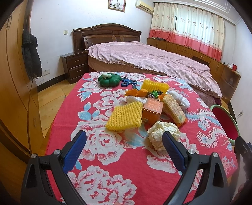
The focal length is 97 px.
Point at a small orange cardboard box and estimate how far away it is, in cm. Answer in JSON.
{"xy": [152, 110], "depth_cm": 20.9}
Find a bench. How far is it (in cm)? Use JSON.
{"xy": [97, 157], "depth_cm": 16.3}
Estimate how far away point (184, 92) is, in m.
0.369
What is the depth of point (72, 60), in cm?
129.7
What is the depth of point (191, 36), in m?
1.952
